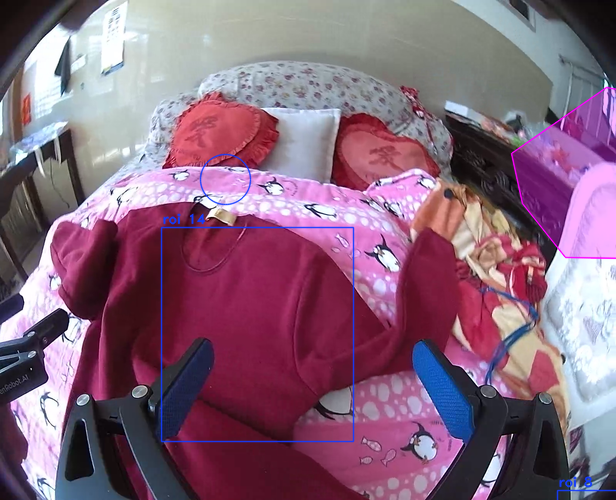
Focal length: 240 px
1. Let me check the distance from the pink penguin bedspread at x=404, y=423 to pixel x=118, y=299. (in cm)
About 35.7 centimetres.
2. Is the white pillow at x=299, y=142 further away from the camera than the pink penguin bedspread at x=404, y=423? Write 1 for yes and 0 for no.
1
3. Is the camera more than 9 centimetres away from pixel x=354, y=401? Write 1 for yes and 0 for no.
1
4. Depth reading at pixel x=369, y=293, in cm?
About 31.1 centimetres.
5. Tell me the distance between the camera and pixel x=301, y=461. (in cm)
About 14.4 centimetres.
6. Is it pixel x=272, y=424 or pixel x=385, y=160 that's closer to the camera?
Pixel x=272, y=424.
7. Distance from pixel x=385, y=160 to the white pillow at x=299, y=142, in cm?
About 30.3 centimetres.
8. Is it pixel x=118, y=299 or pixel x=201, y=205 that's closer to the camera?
Pixel x=118, y=299.
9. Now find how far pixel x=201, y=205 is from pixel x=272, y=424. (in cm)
About 31.3 centimetres.
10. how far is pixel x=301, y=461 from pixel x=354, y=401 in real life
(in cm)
About 9.5 centimetres.
